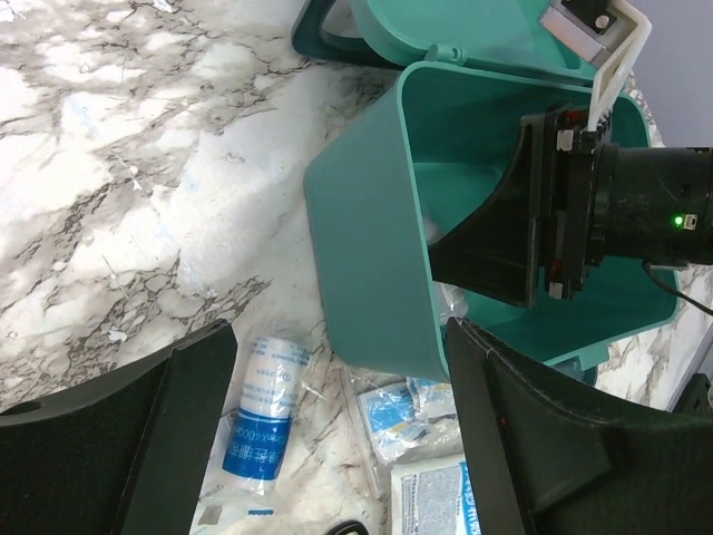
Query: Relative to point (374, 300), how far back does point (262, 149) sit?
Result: 6.1 cm
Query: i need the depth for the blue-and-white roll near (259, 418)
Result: 23.8 cm
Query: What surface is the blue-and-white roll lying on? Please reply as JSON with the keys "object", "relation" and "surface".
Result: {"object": "blue-and-white roll", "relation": "on", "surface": "marbled surface"}
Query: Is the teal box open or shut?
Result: Open
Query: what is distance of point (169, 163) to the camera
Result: 26.2 cm
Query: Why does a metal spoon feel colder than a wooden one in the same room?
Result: Metal conducts heat away from your hand faster than wood does, so it feels colder even at the same temperature.
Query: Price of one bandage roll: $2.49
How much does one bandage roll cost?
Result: One bandage roll costs $2.49.
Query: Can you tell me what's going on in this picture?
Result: A black robotic gripper reaches into an open teal box on a marbled surface, with blue-and-white packaged items lying nearby and another gripper's dark fingers in the foreground.
